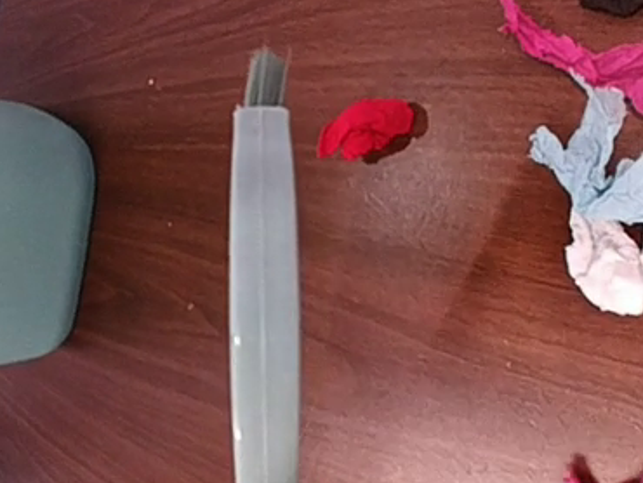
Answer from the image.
Is the spot at pixel (393, 99) farther from the camera than the spot at pixel (42, 461)?
=> no
Does the spot at pixel (346, 304) fall at a range of less than 20 centimetres from the camera?
=> no
Find the depth of the spot at pixel (211, 252).
=> 31.8 centimetres or so.
depth from camera for the spot at pixel (598, 139)
=> The spot at pixel (598, 139) sits about 19.1 centimetres away.
Which one is closer up, the spot at pixel (344, 39) or the spot at pixel (572, 445)?
=> Looks like the spot at pixel (572, 445).
